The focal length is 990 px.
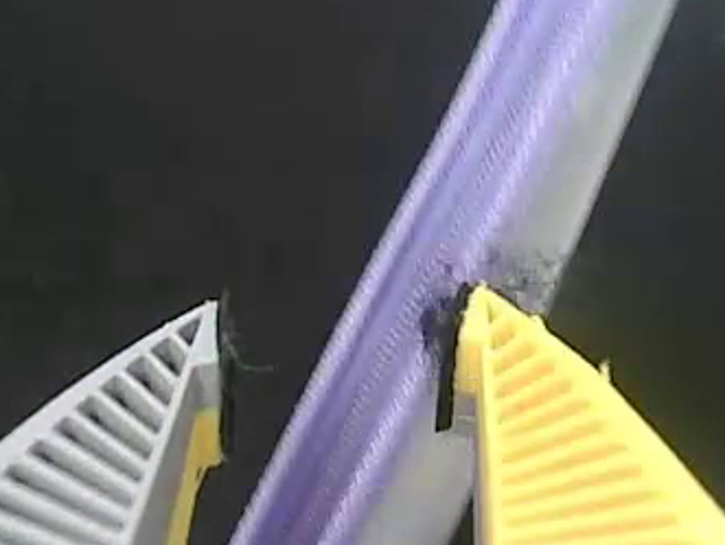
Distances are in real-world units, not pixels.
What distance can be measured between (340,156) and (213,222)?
63mm

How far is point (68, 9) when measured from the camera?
1.386 ft

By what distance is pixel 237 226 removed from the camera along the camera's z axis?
0.371 metres

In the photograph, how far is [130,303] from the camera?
0.343 meters

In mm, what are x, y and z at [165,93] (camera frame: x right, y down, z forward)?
(-82, -74, 403)

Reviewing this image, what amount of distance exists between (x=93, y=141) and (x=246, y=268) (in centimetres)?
8.3

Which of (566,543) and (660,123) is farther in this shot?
(660,123)

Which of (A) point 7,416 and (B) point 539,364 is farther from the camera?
(A) point 7,416

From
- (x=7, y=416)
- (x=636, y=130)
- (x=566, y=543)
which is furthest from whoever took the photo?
(x=636, y=130)

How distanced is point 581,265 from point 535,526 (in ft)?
0.992

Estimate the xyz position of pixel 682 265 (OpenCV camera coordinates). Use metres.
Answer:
(0.126, -0.003, 0.398)

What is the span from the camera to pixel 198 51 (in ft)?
1.380

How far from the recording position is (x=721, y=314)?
387 mm

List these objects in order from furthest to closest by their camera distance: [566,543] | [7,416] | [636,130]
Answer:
[636,130] > [7,416] > [566,543]

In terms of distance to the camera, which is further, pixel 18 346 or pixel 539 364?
pixel 18 346

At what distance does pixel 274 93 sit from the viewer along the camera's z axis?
41.5cm

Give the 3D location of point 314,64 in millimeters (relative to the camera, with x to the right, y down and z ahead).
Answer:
(-21, -92, 429)

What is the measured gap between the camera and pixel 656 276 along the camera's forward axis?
0.391 m

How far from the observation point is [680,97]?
1.493 ft

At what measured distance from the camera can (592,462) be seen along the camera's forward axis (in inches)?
3.98

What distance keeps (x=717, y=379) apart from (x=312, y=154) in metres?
0.174

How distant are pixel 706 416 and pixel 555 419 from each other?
0.270m

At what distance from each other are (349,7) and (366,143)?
87 millimetres
